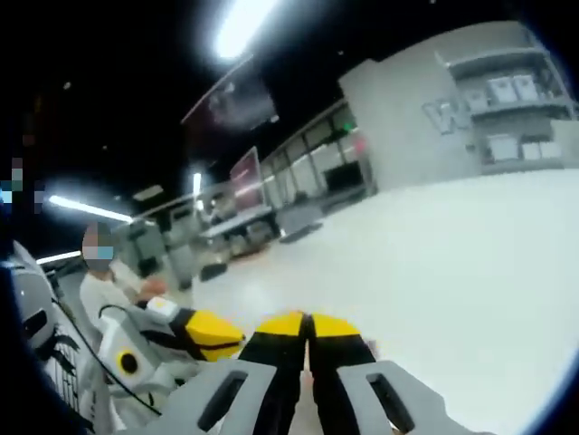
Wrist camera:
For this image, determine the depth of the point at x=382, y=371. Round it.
2 in, roughly.
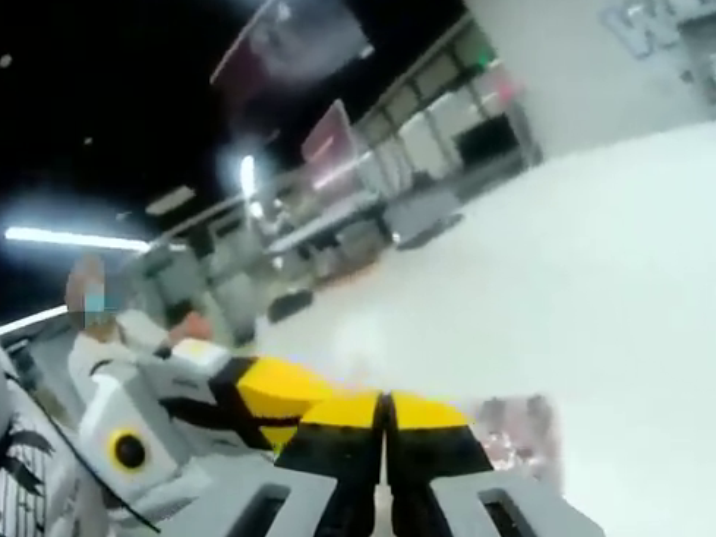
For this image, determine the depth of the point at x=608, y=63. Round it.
56 in, roughly.
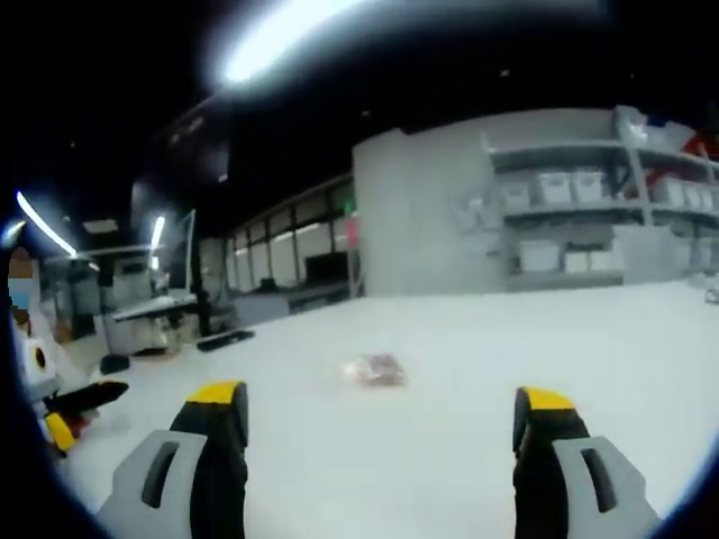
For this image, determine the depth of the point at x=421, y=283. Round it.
105 in, roughly.
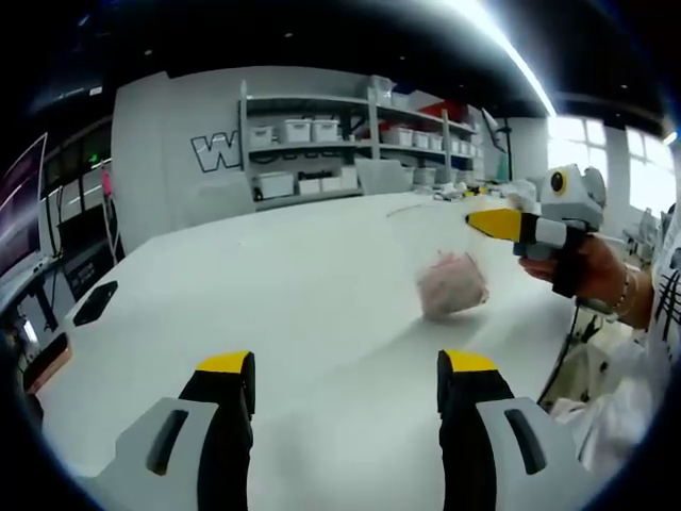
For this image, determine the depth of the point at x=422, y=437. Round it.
4 in, roughly.
